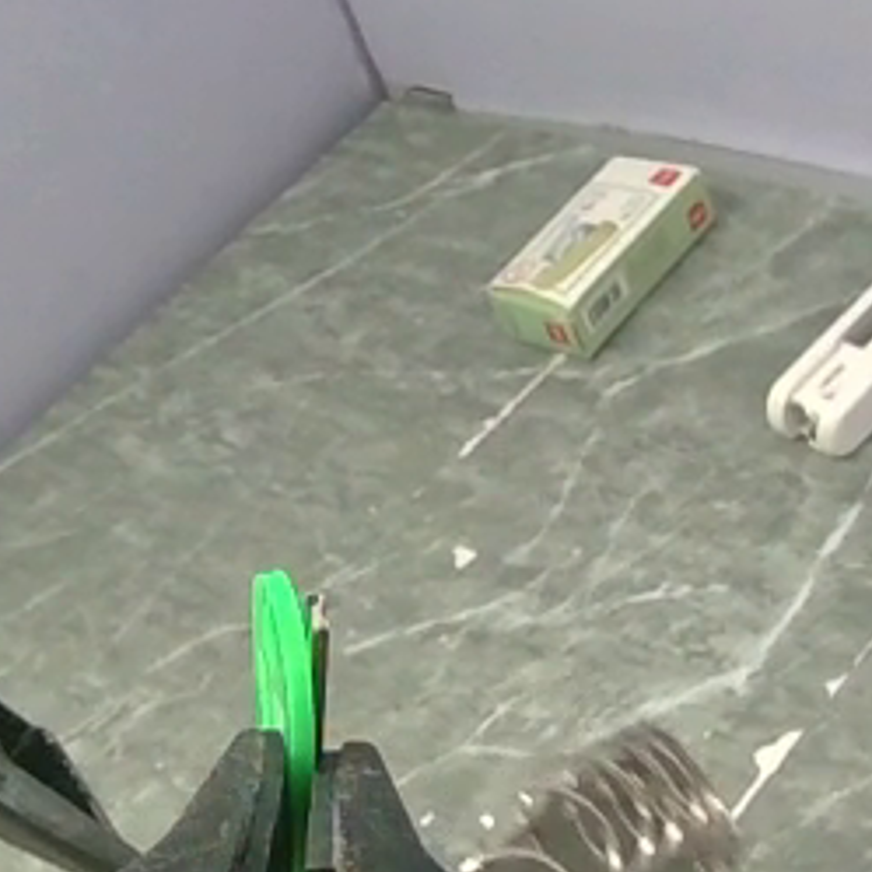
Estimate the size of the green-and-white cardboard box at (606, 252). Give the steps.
Physical size ≈ 11.9 cm
Edges: (523, 339), (688, 167)
Size in the image = √((688 − 523)² + (339 − 167)²) = 238 px
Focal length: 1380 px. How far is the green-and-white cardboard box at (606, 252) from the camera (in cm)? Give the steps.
Depth = focal length × physical size / size in the image = 1380 × 11.9 / 238 = 69.0 cm
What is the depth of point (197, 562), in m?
0.697
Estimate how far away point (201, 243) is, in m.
0.896
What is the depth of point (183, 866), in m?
0.101
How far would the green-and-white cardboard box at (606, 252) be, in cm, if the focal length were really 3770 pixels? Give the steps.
Depth = focal length × physical size / size in the image = 3770 × 11.9 / 238 = 188.5 cm
